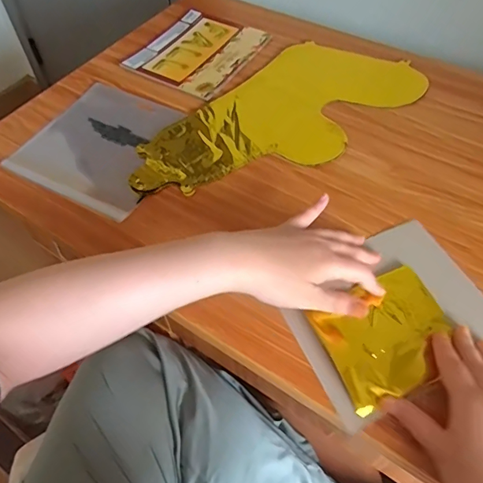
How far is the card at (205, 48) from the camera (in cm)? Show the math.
Endpoints: (122, 65), (270, 36)
Actual size: about 24.2 cm
Apparent size = sqrt((270 - 122)^2 + (65 - 36)^2) = 151 px
Focal length: about 450 px
Distance from the camera = focal length * actual size / apparent size = 450 * 24.2 / 151 = 72.1 cm
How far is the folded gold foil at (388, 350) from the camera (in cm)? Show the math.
Endpoints: (335, 368), (443, 312)
Actual size: about 11.5 cm
Apparent size = sqrt((443 - 335)^2 + (368 - 312)^2) = 122 px
Distance from the camera = focal length * actual size / apparent size = 450 * 11.5 / 122 = 42.4 cm
